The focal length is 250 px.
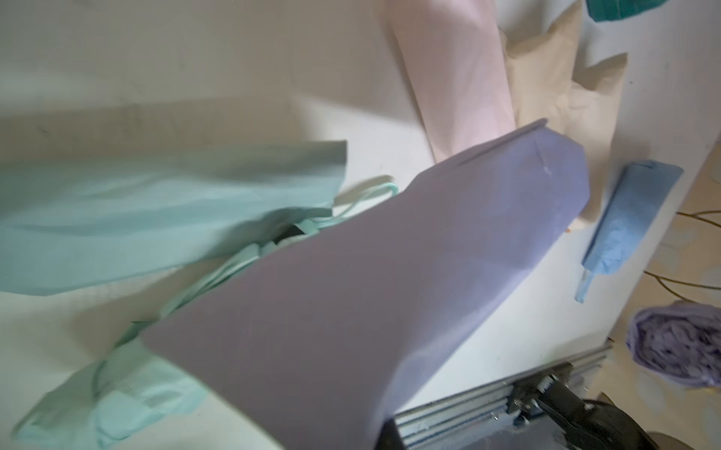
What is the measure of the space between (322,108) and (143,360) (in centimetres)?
17.7

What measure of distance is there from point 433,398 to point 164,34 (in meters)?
0.457

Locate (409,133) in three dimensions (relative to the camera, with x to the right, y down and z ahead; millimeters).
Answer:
(41, -71, 209)

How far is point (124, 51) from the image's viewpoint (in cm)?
12.7

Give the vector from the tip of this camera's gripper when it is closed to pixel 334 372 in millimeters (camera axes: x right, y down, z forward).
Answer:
(-7, -14, -29)

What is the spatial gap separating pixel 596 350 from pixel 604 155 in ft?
1.930

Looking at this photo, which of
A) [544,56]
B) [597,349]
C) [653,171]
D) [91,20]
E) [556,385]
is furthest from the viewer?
[597,349]

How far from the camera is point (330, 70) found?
16.9 cm

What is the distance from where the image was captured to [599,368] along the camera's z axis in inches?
26.05

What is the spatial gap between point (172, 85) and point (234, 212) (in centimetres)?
7.2

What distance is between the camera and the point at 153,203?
127mm

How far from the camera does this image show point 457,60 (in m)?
0.158

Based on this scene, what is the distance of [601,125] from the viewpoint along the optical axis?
24.1 centimetres

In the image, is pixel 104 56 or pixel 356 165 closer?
pixel 104 56

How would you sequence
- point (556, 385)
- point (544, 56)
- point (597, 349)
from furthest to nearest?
point (597, 349), point (556, 385), point (544, 56)

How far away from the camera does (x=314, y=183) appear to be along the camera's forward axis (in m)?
0.167

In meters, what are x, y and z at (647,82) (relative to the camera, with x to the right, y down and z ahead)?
(0.375, -0.174, 0.327)

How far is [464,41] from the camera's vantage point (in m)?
0.152

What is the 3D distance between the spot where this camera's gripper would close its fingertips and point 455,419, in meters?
0.430

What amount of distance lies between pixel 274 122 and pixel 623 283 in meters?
0.738

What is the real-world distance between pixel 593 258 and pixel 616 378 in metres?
0.483

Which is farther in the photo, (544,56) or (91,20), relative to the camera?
(544,56)

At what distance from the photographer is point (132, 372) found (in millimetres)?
136

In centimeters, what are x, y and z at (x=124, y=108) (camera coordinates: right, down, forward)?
(-12.6, -5.8, 13.3)

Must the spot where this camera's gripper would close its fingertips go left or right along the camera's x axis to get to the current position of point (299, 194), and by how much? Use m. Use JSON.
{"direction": "left", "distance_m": 0.040}

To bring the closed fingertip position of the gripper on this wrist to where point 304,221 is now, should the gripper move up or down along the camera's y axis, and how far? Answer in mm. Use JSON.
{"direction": "up", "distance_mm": 53}

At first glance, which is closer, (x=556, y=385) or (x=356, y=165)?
(x=356, y=165)
